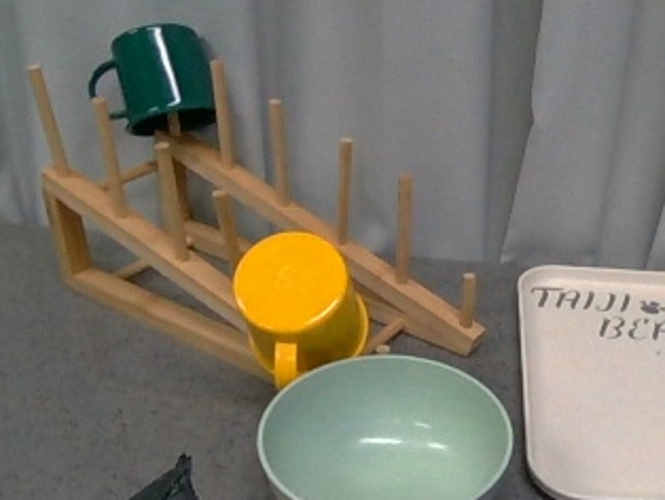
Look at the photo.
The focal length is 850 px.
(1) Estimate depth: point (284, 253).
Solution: The camera is separated from point (284, 253) by 0.516 m.
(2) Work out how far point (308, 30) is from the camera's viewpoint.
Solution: Judging by eye, point (308, 30) is 0.671 m from the camera.
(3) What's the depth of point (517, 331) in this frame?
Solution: The camera sees point (517, 331) at a depth of 0.636 m.
